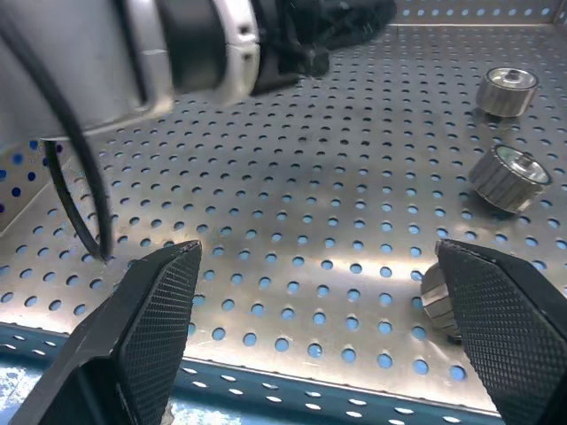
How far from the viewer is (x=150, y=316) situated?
68mm

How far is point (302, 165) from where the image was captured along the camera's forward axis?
0.255 meters

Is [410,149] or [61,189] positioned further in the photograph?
[410,149]

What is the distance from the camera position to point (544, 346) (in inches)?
2.45

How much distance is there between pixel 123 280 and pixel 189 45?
0.091m

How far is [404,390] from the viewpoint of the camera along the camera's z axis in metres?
0.149

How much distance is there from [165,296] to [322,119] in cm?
24.4

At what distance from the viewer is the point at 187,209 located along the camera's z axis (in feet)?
0.771

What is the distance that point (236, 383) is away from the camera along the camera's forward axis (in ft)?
0.474

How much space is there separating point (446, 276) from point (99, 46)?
0.123 m

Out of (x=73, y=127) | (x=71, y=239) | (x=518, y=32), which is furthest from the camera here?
(x=518, y=32)

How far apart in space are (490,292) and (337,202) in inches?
6.08

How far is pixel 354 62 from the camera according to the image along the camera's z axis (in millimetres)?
360

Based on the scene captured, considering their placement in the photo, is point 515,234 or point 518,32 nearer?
point 515,234

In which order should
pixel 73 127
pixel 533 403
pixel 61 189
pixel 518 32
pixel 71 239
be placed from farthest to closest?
pixel 518 32 → pixel 71 239 → pixel 61 189 → pixel 73 127 → pixel 533 403

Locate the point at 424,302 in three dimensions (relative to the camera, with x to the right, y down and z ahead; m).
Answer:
(0.069, 0.043, 0.167)

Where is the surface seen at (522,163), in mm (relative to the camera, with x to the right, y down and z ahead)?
(147, -29, 211)

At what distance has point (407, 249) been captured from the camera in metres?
0.198

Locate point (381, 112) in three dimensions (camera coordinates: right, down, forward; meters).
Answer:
(0.085, -0.083, 0.293)

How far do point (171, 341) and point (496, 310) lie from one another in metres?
0.072

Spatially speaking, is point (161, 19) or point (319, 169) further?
point (319, 169)

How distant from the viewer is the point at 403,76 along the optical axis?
0.331 meters

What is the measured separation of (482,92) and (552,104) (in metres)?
0.057
